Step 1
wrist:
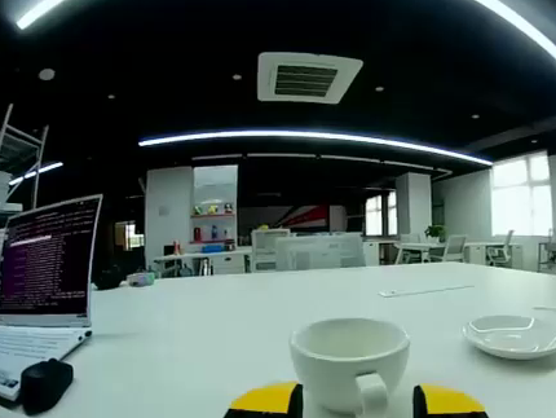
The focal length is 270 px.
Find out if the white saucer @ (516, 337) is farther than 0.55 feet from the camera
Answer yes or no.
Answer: Yes
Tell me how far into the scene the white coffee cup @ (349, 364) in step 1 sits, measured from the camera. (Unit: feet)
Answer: It's 0.5 feet away.
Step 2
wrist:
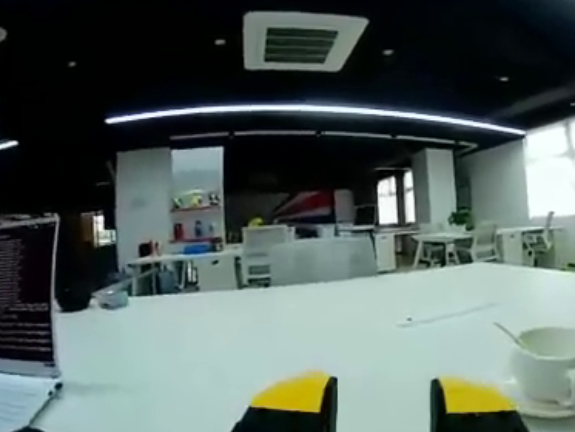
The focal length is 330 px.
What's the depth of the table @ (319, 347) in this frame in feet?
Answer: Roughly 1.7 feet from the viewpoint.
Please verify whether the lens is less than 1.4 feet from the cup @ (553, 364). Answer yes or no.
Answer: Yes
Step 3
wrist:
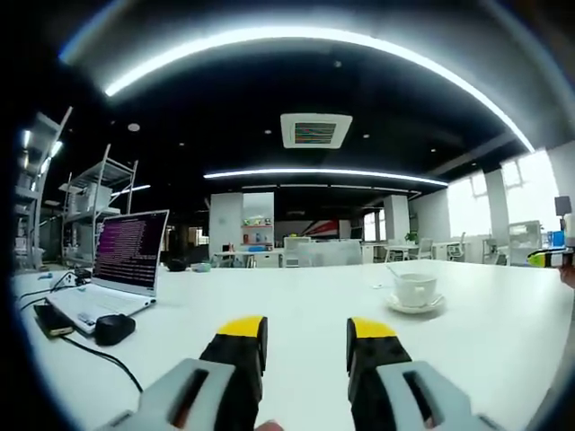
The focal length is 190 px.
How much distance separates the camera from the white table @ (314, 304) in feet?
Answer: It's about 1.4 feet away.
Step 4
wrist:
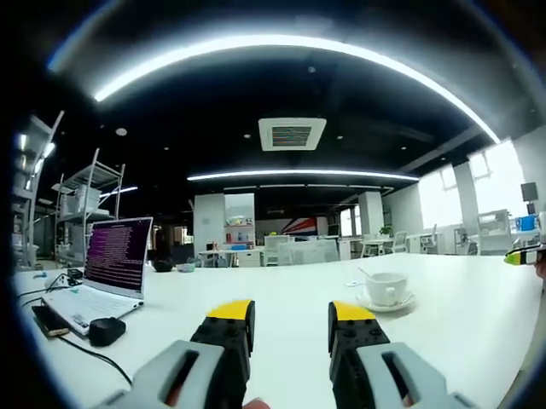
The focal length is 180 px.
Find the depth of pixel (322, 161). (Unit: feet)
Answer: Somewhere near 12.3 feet.
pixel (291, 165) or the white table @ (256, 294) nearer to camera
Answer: I'd say the white table @ (256, 294).
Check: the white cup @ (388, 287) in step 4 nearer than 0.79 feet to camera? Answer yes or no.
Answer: No
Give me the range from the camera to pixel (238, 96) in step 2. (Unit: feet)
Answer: About 12.2 feet from the camera.
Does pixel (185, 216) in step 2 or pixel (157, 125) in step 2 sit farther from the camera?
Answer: Pixel (157, 125) in step 2, by depth.
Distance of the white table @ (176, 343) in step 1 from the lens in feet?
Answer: I'd say 1.2 feet.
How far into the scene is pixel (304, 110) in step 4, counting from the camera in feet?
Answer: About 7.0 feet from the camera.
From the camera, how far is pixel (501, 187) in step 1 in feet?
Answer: Somewhere near 14.0 feet.
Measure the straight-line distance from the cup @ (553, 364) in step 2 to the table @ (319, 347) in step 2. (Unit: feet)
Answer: roughly 1.3 feet
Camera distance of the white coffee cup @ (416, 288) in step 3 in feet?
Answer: Estimated at 1.0 feet.
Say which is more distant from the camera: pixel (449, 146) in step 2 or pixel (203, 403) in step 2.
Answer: Pixel (449, 146) in step 2.
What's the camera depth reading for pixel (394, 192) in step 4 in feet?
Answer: Pixel (394, 192) in step 4 sits about 18.8 feet away.
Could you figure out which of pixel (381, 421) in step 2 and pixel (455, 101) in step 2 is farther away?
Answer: Pixel (455, 101) in step 2 is further away.
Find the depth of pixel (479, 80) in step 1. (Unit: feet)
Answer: About 7.2 feet from the camera.
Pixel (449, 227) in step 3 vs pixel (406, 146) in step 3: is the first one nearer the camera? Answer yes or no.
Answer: No
